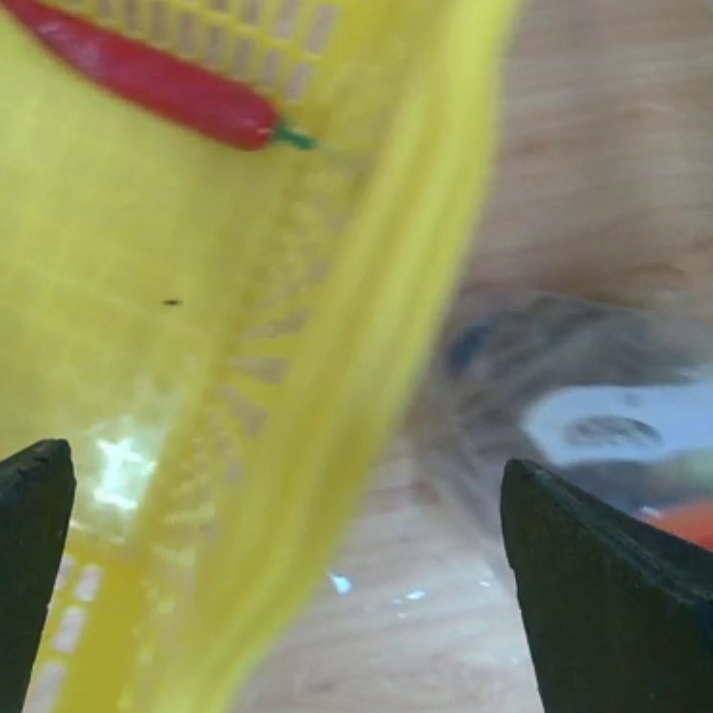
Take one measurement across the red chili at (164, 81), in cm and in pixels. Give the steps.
Actual size ≈ 16.1 cm
Endpoints: (1, 5), (306, 148)
Apparent size = √((306 − 1)² + (148 − 5)²) = 337 px
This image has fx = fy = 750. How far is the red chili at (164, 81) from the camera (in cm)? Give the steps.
Distance = focal length × actual size / apparent size = 750 × 16.1 / 337 = 35.8 cm
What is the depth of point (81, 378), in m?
0.39
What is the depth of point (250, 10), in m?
0.32
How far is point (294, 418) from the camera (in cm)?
17.0
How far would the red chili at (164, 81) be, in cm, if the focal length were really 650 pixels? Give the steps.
Distance = focal length × actual size / apparent size = 650 × 16.1 / 337 = 31.1 cm
